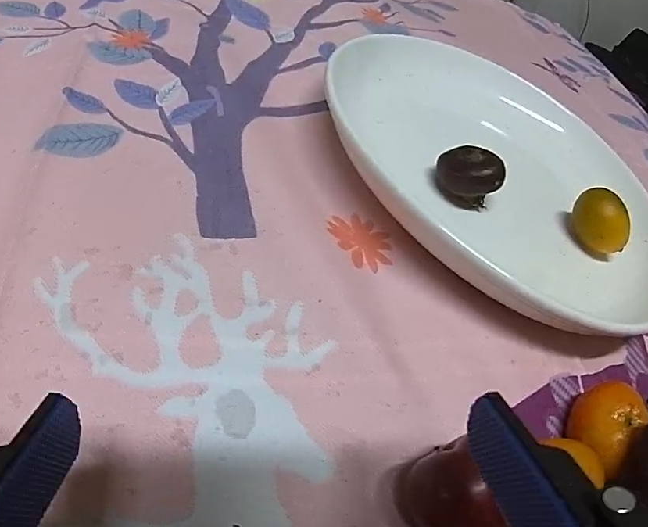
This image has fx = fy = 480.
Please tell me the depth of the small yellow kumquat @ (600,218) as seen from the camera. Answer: 9.8 inches
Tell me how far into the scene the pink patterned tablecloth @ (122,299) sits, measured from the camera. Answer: 6.3 inches
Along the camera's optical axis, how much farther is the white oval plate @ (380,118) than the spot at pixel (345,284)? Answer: 3.3 inches
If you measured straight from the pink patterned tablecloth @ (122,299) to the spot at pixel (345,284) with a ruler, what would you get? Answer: 3.5 inches
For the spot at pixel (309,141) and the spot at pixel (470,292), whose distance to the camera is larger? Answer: the spot at pixel (309,141)
